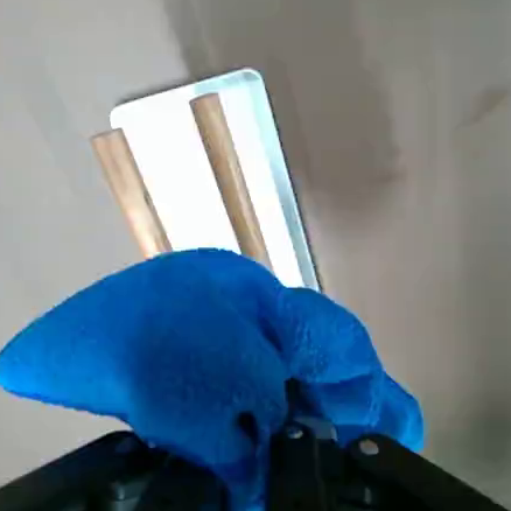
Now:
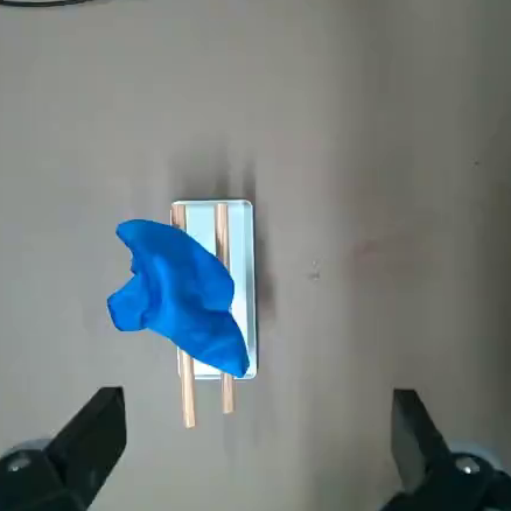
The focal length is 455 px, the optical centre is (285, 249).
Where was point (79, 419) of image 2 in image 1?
on the gripper
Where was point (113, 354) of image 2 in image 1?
hidden
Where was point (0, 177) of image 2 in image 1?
out of view
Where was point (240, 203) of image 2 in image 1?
[239, 78]
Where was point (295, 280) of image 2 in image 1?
[367, 191]
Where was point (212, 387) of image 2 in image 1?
hidden
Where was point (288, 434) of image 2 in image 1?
hidden
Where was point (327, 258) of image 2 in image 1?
[416, 139]
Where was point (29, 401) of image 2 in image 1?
[25, 448]
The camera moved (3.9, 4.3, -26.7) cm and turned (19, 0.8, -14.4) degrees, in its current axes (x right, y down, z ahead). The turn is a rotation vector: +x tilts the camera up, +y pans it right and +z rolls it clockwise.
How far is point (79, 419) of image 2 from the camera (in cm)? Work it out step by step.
In image 1: it moves with the camera, so can't triangulate
Depth by eye ≈ 11.8 cm
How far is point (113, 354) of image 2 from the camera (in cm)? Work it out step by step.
In image 1: hidden, so can't triangulate
Depth by eye ≈ 61.8 cm
